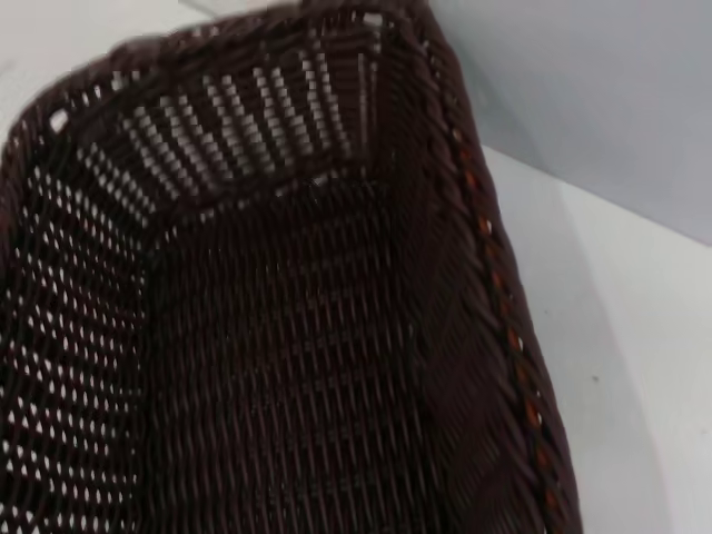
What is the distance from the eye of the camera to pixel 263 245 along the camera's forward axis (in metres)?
0.431

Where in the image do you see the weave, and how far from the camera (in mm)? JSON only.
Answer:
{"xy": [268, 368], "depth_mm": 386}

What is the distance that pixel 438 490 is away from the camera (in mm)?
332

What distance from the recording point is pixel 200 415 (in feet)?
1.247

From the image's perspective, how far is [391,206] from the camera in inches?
16.30

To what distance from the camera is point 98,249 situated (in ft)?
1.316

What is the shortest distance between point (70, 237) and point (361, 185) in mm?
176

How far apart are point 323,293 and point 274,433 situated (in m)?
0.087

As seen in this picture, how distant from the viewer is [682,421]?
0.331 m

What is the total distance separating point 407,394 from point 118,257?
19.9 centimetres

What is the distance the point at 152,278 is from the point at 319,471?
6.77 inches

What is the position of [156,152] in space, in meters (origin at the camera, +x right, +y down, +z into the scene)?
(-0.126, -0.071, 0.413)

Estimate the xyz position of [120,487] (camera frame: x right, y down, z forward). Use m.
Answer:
(-0.129, 0.116, 0.361)

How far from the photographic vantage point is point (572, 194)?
40.6cm

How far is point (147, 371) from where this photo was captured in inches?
15.84
